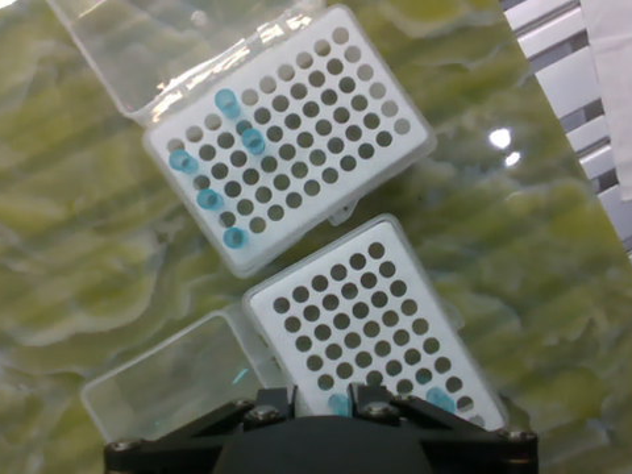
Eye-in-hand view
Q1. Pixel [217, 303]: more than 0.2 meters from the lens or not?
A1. Yes

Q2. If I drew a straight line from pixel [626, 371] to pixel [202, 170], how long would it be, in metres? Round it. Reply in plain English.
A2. I get 0.26 meters.

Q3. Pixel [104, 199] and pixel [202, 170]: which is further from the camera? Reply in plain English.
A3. Looks like pixel [104, 199].

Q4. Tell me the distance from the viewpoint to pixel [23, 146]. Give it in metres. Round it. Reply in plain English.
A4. Close to 0.34 meters.

